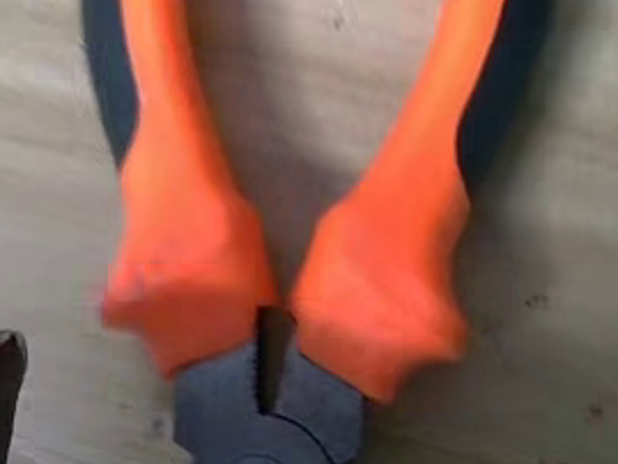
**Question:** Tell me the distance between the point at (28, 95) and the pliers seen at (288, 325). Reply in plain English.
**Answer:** The direct distance between the point at (28, 95) and the pliers seen at (288, 325) works out to 0.054 meters.

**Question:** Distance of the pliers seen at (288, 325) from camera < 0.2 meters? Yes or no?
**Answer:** Yes.

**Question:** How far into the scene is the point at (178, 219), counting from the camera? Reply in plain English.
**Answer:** Measured from the camera, the point at (178, 219) is 0.104 meters away.

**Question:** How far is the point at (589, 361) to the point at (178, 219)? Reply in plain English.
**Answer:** From the point at (589, 361) to the point at (178, 219) it is 0.053 meters.

